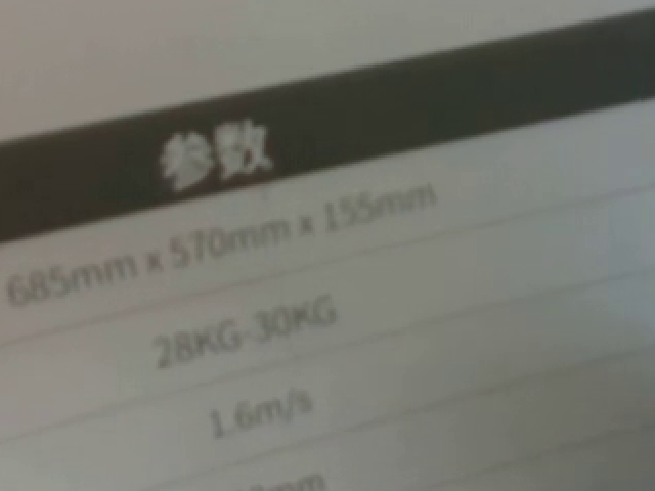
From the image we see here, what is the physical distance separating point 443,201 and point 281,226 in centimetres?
1.5

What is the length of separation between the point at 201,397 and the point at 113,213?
0.017m

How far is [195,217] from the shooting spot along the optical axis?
10.0cm

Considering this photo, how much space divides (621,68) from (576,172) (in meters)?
0.010

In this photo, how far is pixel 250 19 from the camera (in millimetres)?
99

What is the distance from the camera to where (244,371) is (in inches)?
4.08

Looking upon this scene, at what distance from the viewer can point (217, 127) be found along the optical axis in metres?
0.100

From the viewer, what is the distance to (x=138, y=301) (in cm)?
10.0

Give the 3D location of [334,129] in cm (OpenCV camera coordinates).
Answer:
(0.1, -1.0, 10.3)

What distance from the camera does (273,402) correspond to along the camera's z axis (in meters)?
0.105

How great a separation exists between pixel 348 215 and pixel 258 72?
0.014m

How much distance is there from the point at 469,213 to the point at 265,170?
19 millimetres

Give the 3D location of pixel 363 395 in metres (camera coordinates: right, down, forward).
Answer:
(0.003, 0.013, 0.108)

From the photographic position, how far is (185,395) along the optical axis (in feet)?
0.335

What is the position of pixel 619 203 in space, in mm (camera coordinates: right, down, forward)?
(27, -4, 113)

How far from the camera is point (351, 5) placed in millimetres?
102

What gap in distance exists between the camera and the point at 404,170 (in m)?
0.106

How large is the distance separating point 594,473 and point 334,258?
0.034 metres
